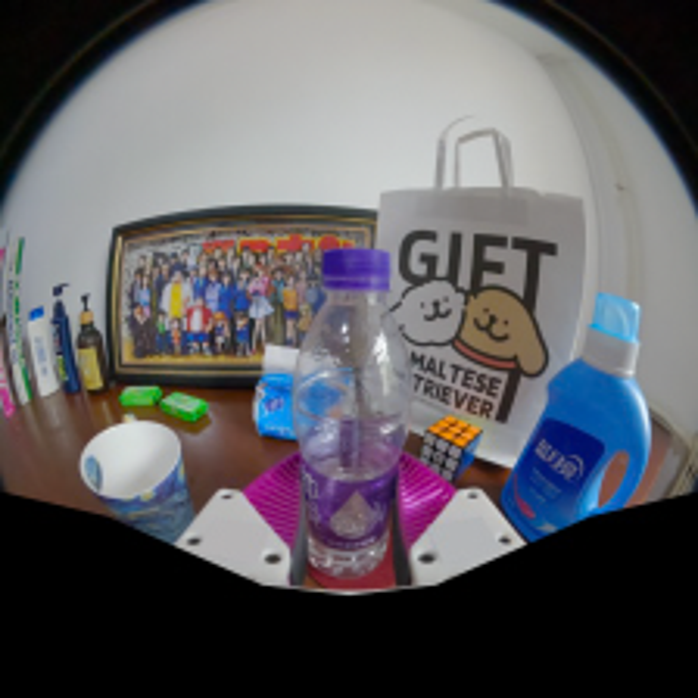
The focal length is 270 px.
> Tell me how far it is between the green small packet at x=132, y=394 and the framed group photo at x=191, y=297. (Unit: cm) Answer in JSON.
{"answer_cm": 21.7}
